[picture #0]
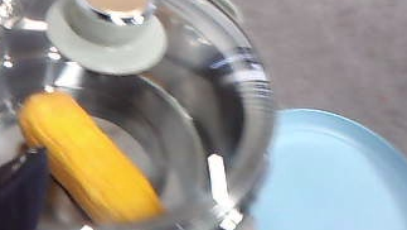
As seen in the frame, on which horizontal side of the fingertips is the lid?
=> Left.
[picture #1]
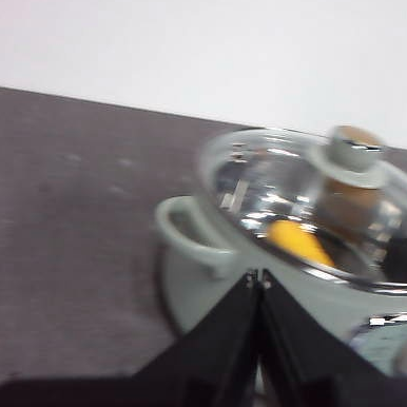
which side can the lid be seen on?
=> Right.
